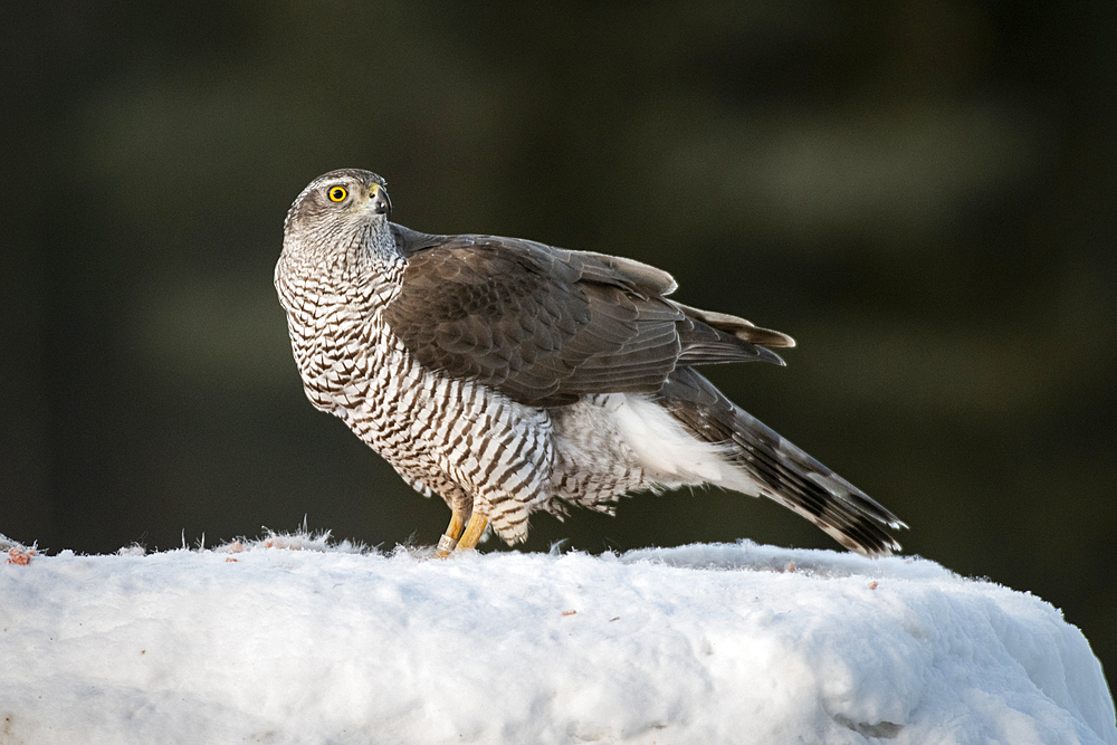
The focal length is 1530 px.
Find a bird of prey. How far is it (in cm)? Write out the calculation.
Position in the image: (530, 374)
Edge pixels: (275, 276), (900, 522)
Size in pixels = sqrt((900 - 275)^2 + (522 - 276)^2) = 672 px
Physical size ≈ 48.0 cm
Depth = focal length * physical size / size in pixels = 1530 * 48.0 / 672 = 109.3 cm
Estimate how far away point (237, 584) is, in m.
0.781
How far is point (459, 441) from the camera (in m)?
1.050
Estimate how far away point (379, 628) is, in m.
0.762
